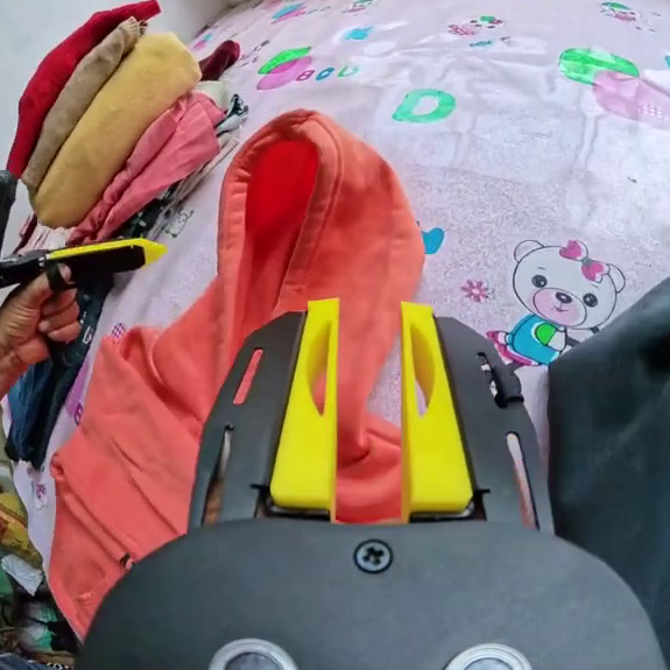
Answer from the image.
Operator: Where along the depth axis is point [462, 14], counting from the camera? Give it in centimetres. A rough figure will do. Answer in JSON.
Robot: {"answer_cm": 50}
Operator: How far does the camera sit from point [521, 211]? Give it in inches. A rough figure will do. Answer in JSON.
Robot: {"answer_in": 13}
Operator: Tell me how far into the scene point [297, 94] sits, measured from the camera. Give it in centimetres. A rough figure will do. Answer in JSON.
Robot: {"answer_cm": 60}
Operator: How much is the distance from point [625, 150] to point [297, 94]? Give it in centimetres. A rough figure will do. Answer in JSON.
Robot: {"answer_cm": 64}
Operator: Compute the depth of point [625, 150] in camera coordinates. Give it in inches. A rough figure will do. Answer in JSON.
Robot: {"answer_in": 11}
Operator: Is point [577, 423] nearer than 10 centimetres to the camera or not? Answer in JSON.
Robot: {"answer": false}
